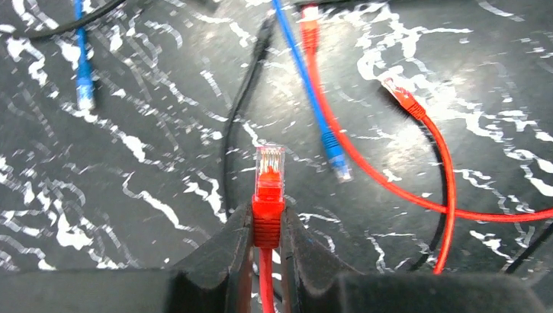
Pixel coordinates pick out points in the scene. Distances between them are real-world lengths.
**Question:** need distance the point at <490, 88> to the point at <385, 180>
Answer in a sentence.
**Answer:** The estimated distance from the point at <385, 180> to the point at <490, 88> is 4.5 inches.

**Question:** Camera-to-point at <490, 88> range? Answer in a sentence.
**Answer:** From where the picture was taken, the point at <490, 88> is about 10.9 inches away.

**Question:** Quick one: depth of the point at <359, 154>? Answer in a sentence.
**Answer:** Measured from the camera, the point at <359, 154> is 11.7 inches away.

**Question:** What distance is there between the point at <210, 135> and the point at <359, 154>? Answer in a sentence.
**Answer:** The 3D distance between the point at <210, 135> and the point at <359, 154> comes to 5.5 inches.

